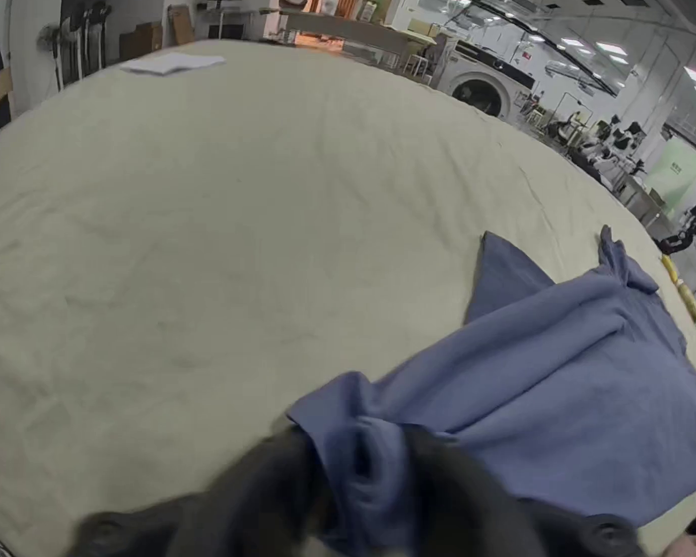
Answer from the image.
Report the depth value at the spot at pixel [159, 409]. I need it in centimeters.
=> 9.4
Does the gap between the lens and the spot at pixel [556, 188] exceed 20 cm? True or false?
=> true
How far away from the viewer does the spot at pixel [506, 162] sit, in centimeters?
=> 42.1
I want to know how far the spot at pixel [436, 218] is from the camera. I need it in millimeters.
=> 233
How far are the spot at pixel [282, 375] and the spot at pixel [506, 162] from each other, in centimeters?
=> 49.3
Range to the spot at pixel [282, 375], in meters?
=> 0.120
